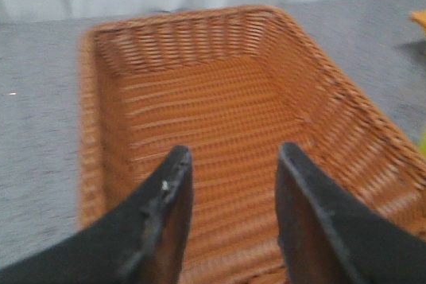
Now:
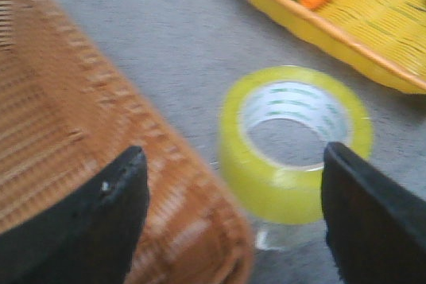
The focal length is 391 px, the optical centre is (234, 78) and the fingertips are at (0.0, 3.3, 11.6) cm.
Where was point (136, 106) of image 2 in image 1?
[364, 102]
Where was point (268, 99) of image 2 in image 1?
out of view
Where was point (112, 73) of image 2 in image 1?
[344, 79]
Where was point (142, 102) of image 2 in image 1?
[369, 101]
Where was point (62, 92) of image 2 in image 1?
[295, 89]
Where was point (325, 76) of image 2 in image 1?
out of view
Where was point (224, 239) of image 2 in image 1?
out of view
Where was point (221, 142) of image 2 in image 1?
out of view
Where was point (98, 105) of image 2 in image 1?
[329, 99]
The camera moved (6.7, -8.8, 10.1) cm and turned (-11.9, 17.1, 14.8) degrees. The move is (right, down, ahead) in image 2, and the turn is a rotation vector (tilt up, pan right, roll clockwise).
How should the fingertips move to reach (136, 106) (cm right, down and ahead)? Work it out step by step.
Same point in image 1: (364, 102)
Lens distortion: small
Without the rotation = (364, 102) rotated by (11.9, -17.1, -14.8) degrees = (236, 3)
Disparity in y = 3 − 106 = -103 px
Pixels from centre = 3 − 78 = -75 px
Depth = (focal length × move down − pixels from centre × move ahead) / disparity = (391 × (-8.8) − (-75) × 10.1) / (-103) = (-3440.8 − (-757.5)) / (-103) = -2683.3 / (-103) = 26.1 cm
Right of the camera = (x − centre x) × depth / focal length = (136 − 234) × 26.1 / 391 = -6.5 cm
Down from the camera = (y − centre y) × depth / focal length = (106 − 78) × 26.1 / 391 = 1.9 cm
Offset = (right, down, depth) − fingertips = (-6.5, 1.9, 26.1) − (0.0, 3.3, 11.6) = (-6.5, -1.4, 14.5) cm
Is that point where the fingertips would close? no
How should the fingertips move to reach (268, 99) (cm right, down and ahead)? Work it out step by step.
Same point in image 1: out of view, so can't triangulate
Depth ≈ 31.8 cm
Right of the camera = (x − centre x) × depth / focal length = (268 − 234) × 31.8 / 391 = 2.8 cm
Down from the camera = (y − centre y) × depth / focal length = (99 − 78) × 31.8 / 391 = 1.7 cm
Offset = (right, down, depth) − fingertips = (2.8, 1.7, 31.8) − (0.0, 3.3, 11.6) = (2.8, -1.6, 20.2) cm
Is that point where the fingertips would close? no
